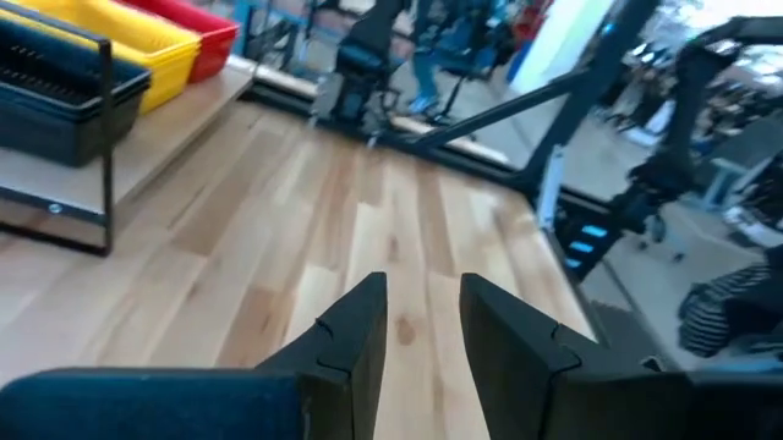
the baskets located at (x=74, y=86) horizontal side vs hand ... left
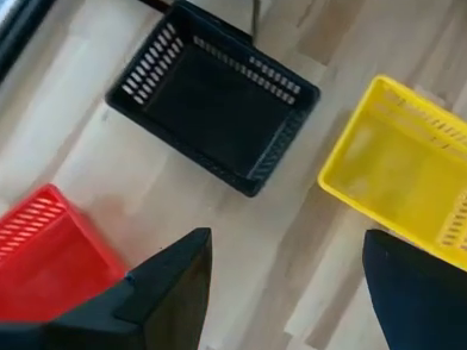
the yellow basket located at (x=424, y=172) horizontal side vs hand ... right
